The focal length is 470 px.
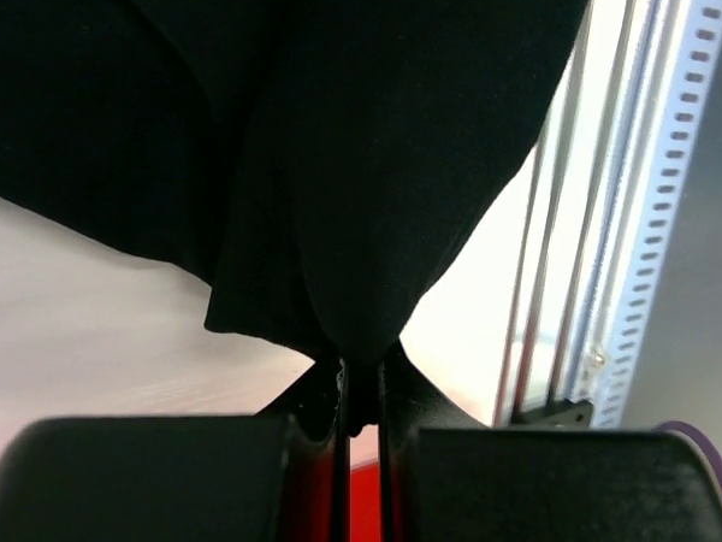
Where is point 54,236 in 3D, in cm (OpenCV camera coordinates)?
(-10.1, -1.1, 15.5)

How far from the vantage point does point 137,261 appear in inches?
6.66

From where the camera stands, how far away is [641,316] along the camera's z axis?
32.4 centimetres

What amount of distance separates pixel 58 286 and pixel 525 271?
0.219 meters

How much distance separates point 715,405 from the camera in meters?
0.430

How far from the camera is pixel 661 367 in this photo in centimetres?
36.0

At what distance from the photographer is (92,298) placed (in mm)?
166

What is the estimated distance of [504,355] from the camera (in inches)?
10.87

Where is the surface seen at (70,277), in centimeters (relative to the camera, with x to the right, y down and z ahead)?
(-9.9, 0.2, 16.1)

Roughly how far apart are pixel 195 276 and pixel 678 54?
0.917 feet

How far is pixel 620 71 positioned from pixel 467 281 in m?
0.137

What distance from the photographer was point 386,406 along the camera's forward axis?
84mm

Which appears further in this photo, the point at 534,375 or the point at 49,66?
the point at 534,375

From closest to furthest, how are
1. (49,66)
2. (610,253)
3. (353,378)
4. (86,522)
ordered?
(86,522), (353,378), (49,66), (610,253)

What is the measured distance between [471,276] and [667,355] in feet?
0.734

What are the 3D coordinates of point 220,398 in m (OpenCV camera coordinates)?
(-0.060, 0.054, 0.201)

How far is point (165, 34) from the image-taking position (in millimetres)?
147

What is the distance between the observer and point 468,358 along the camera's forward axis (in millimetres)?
263

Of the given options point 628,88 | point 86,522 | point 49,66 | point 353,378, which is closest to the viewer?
point 86,522

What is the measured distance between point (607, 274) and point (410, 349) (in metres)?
0.143

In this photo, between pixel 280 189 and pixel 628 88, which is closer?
pixel 280 189

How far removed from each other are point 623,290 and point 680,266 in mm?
60

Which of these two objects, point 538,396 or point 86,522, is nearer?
point 86,522
